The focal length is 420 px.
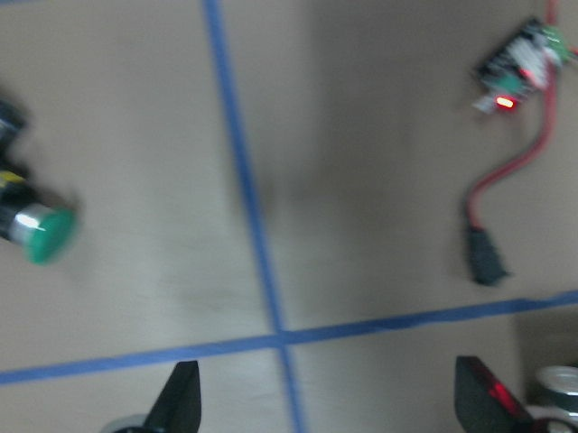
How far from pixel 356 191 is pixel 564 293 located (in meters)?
0.163

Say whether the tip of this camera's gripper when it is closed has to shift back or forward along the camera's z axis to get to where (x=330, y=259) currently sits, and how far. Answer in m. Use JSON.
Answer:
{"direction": "forward", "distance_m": 0.125}

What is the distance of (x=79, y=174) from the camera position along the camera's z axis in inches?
10.73

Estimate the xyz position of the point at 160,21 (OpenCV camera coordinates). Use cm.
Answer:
(-8.1, -12.2, 25.8)

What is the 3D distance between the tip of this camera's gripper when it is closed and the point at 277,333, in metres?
0.136

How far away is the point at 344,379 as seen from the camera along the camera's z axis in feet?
0.982

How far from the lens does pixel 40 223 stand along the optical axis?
252 millimetres

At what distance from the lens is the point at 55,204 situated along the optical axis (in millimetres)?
275

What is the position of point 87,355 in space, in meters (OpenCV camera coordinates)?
(-0.143, 0.096, 0.293)

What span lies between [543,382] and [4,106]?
358 mm

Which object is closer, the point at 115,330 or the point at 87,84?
the point at 87,84

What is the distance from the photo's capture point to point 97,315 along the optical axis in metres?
0.288

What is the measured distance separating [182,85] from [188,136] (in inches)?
1.26

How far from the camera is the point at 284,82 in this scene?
265mm

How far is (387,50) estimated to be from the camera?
0.865 ft

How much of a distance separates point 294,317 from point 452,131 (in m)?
0.164

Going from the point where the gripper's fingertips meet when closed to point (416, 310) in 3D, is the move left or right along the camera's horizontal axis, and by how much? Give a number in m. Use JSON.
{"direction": "right", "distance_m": 0.075}

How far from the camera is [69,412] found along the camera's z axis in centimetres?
29.9

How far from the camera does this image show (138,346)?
29.2 centimetres

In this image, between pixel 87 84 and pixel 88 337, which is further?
pixel 88 337

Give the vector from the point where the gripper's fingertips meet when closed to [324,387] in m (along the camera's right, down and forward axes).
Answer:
(0.011, 0.064, 0.140)

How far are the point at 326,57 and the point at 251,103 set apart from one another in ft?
0.181

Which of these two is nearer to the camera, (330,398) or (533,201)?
(533,201)

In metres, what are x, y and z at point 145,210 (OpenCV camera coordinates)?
(-0.096, -0.005, 0.277)

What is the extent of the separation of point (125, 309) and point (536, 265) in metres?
0.284
